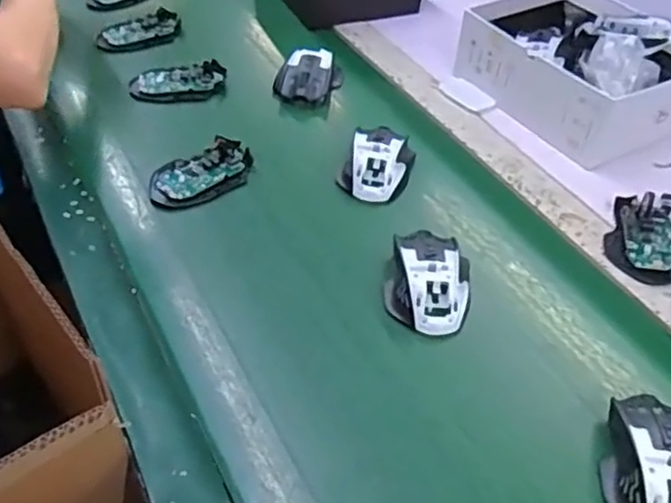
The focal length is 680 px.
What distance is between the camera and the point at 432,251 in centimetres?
60.9

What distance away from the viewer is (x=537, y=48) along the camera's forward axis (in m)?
0.809

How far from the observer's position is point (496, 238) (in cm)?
66.9

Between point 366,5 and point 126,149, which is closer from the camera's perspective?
point 126,149

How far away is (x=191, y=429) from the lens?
0.502 metres

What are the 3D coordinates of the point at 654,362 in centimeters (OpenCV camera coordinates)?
(26.5, 9.2, 56.7)

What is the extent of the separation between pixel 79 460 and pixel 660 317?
0.495 meters

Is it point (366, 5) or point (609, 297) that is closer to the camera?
point (609, 297)

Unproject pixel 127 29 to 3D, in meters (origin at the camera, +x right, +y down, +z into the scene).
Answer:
(-0.280, -0.298, 0.923)

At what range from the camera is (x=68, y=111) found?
2.587 feet

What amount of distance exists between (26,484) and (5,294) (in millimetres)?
439

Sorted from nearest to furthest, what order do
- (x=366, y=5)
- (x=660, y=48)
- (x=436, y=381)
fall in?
(x=436, y=381)
(x=660, y=48)
(x=366, y=5)

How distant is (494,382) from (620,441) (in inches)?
4.05

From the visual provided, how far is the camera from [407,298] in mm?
586

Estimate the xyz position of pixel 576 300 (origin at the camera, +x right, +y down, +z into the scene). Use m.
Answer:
(0.216, 0.045, 0.615)

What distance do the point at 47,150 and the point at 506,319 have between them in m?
0.506

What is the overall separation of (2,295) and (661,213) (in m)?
0.743

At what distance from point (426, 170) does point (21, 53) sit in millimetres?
425

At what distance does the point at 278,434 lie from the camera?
512 millimetres

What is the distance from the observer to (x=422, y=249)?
0.609 m

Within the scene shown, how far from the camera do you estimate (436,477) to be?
0.490 meters

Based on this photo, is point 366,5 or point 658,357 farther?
point 366,5

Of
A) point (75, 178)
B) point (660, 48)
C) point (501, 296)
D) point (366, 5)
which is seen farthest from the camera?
point (366, 5)
